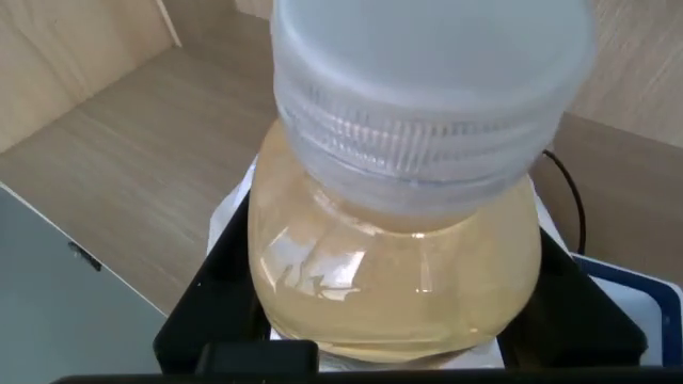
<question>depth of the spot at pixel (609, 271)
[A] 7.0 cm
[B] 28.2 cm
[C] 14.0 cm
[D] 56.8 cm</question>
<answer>[B] 28.2 cm</answer>
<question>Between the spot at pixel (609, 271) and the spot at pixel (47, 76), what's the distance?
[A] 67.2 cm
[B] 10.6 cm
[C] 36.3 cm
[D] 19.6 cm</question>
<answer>[A] 67.2 cm</answer>
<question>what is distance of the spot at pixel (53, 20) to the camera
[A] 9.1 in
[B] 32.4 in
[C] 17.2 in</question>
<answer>[C] 17.2 in</answer>
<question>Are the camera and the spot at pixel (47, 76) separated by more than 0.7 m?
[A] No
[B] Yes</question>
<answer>[A] No</answer>
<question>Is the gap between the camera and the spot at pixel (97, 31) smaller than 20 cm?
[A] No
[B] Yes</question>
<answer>[A] No</answer>
